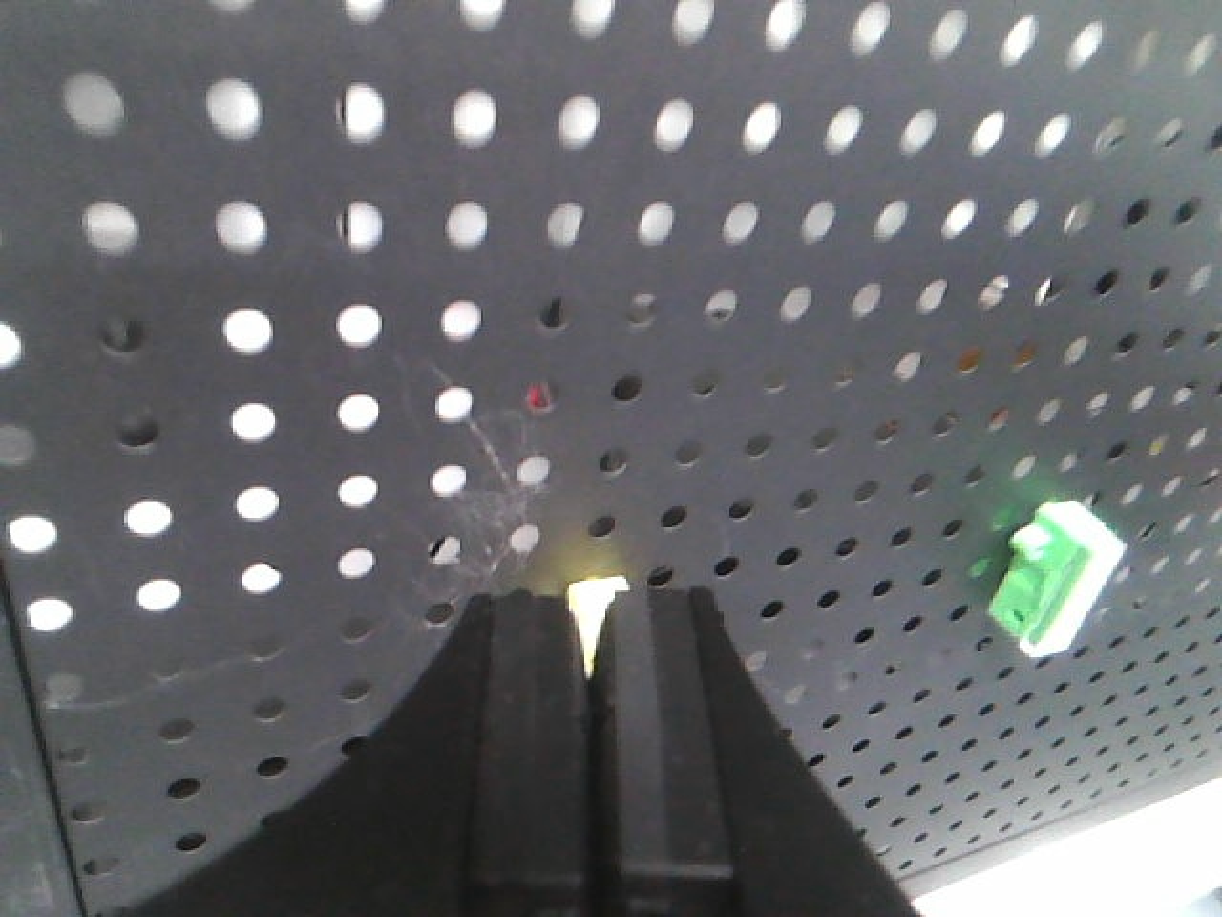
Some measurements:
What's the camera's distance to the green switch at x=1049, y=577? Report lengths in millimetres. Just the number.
236
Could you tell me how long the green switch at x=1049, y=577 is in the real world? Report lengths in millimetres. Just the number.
39
